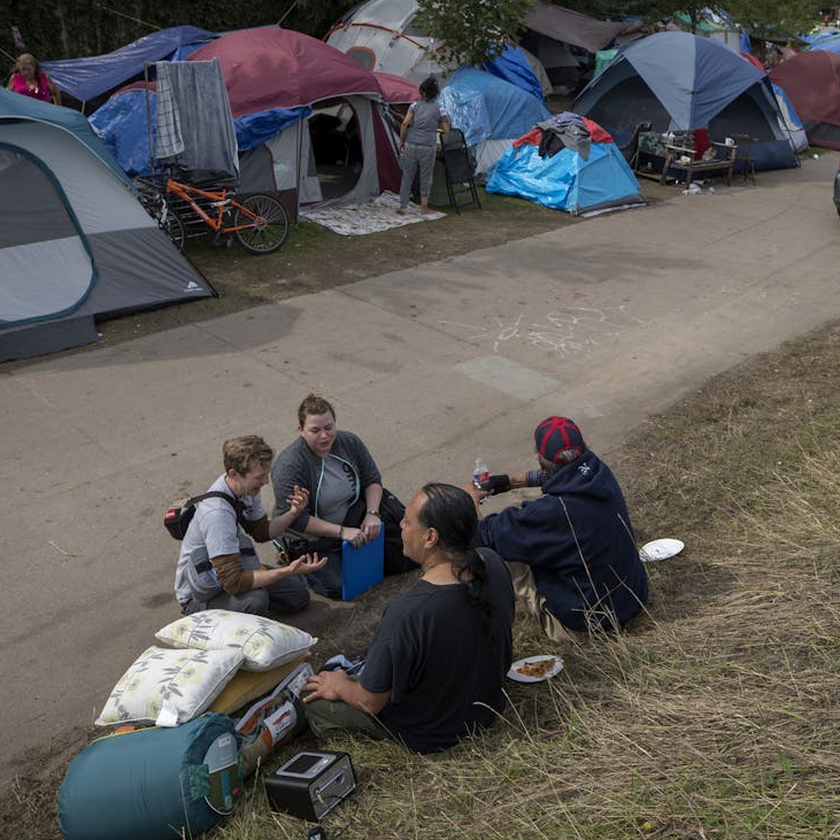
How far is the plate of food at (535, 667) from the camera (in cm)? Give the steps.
Endpoints: (507, 673), (563, 665)
Physical size: about 23.4 cm
Apparent size = sqrt((563 - 507)^2 + (673 - 665)^2) = 57 px
Focal length: about 870 px
Distance from the camera = focal length * physical size / apparent size = 870 * 23.4 / 57 = 357.2 cm
